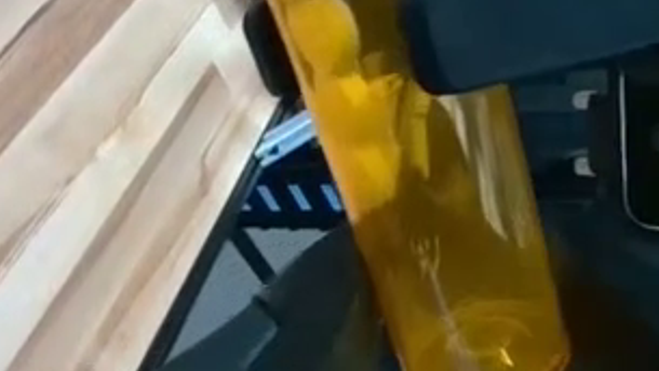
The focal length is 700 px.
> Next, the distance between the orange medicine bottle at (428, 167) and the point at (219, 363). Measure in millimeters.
Straight line: 34 mm.
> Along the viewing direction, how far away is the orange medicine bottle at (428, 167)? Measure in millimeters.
About 84 mm.
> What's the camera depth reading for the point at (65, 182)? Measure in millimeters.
Around 476 mm.
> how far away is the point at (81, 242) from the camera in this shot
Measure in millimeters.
The depth is 487 mm.
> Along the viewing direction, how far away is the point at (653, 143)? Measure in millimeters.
Close to 132 mm.
